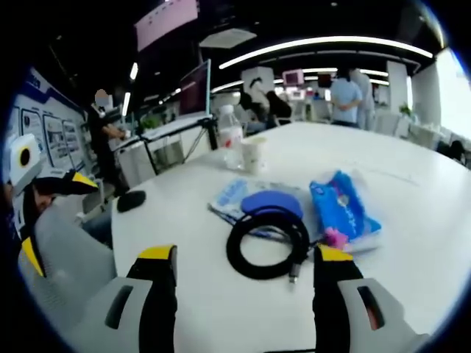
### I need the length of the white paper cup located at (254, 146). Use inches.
Around 3.9 inches

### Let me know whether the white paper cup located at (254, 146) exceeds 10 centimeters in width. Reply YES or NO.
NO

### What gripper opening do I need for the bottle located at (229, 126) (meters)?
Around 0.062 meters

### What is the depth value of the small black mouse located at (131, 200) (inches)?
Around 12.9 inches

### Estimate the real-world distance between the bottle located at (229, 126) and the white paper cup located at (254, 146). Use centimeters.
Around 9.3 centimeters

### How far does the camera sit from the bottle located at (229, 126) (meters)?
Around 0.394 meters

